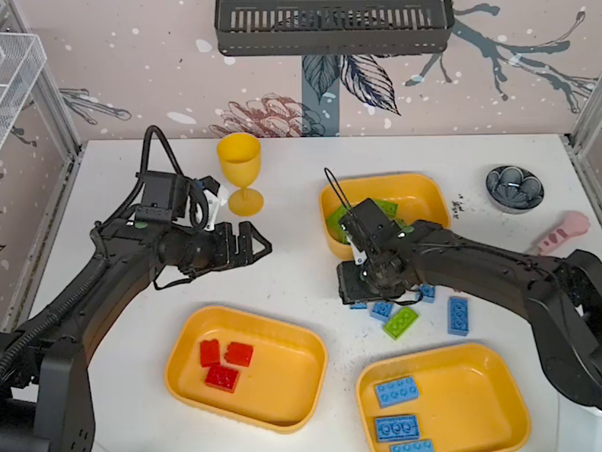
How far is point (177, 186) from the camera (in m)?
0.736
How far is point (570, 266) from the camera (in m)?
0.553
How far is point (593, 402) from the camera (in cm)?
51.0
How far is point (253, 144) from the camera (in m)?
1.028
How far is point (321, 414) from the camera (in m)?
0.843
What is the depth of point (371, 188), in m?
1.127
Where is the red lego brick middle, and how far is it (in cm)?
(238, 354), 90.2 cm
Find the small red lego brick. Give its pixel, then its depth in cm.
(209, 351), 91.0 cm
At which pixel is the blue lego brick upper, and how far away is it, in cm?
(407, 426), 81.4 cm
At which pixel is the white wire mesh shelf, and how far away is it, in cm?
(7, 66), 94.9 cm
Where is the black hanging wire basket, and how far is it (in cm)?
(253, 18), 97.2 cm
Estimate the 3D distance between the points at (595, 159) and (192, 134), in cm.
97.1
